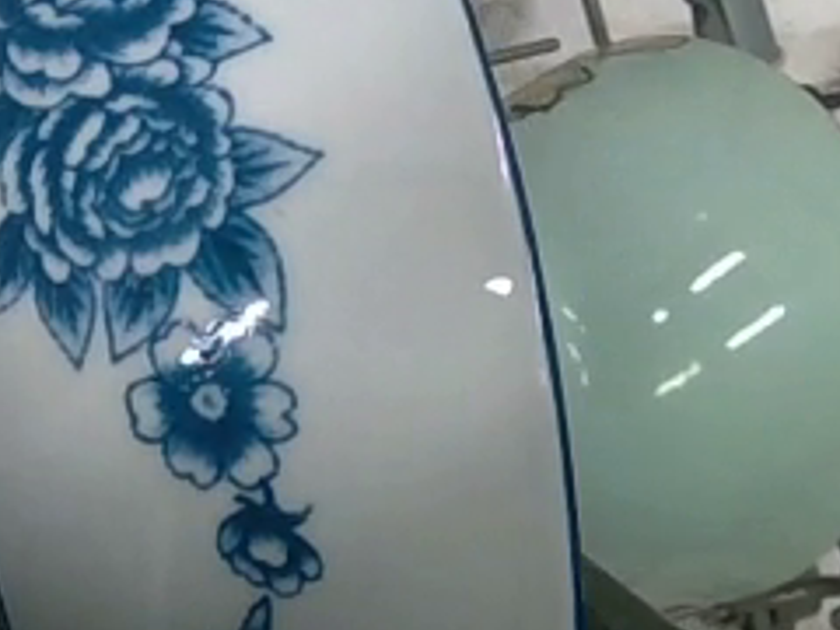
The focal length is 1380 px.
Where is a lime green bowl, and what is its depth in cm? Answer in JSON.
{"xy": [722, 253], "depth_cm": 24.0}
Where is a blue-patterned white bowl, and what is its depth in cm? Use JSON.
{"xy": [162, 330], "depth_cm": 9.6}
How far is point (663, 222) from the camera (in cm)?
24.2
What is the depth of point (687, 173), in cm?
24.5
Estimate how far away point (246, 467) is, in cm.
9.7
